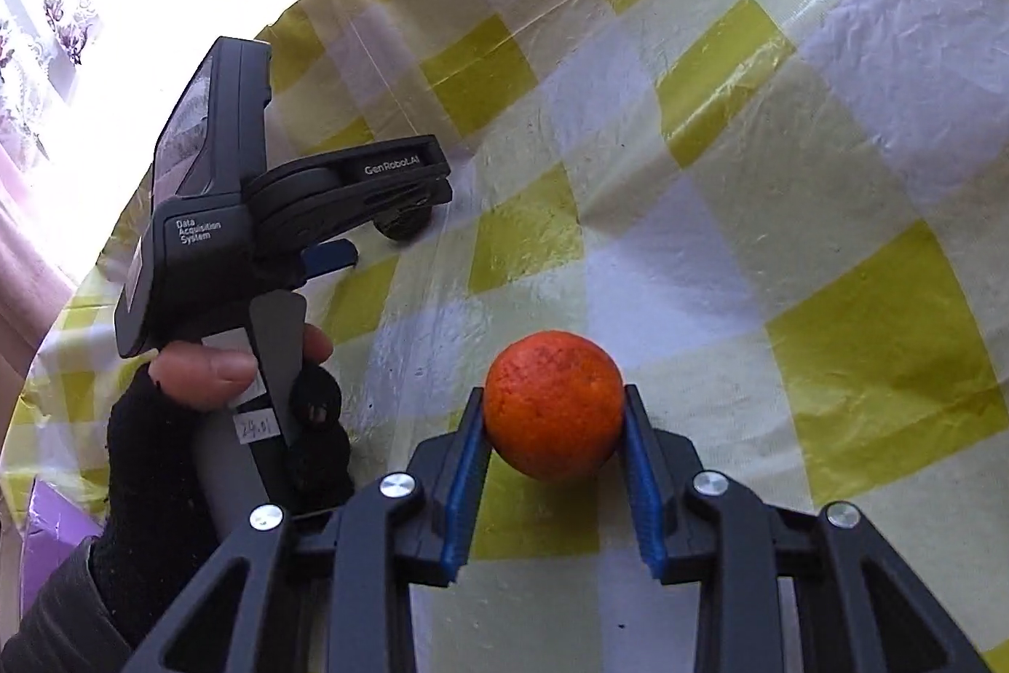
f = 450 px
Find the true width of the orange fruit. Give it in mm. Digits only. -> 33
Where along the depth axis is the orange fruit, counting from the camera? Give it in mm. Digits only. -> 97
